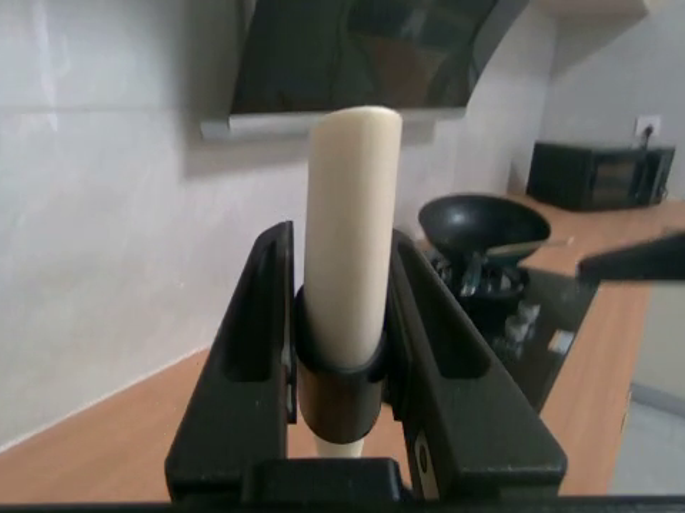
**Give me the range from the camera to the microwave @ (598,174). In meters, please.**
1.541

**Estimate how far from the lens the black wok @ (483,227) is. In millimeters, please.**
1052

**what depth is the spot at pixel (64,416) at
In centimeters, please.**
59.3

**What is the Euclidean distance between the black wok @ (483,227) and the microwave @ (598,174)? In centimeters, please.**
72.3

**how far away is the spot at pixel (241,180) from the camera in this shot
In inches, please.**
30.7

